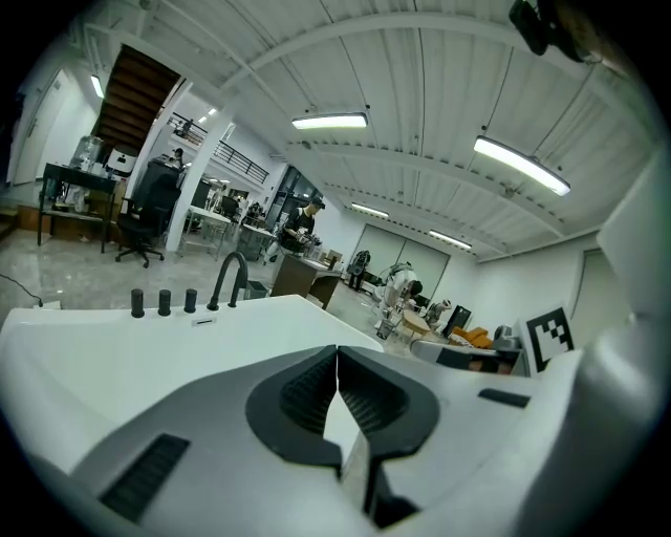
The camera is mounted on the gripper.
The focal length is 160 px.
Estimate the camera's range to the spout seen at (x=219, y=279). 57.8 centimetres
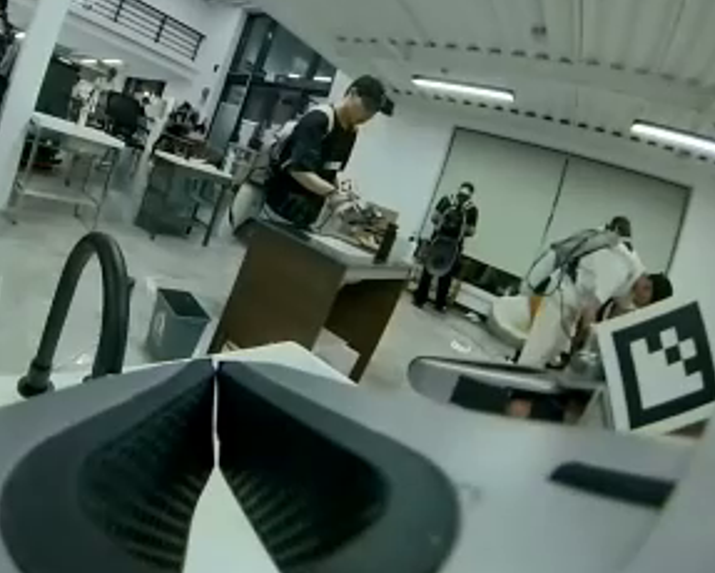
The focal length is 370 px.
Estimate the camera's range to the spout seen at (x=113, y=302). 29.0 centimetres
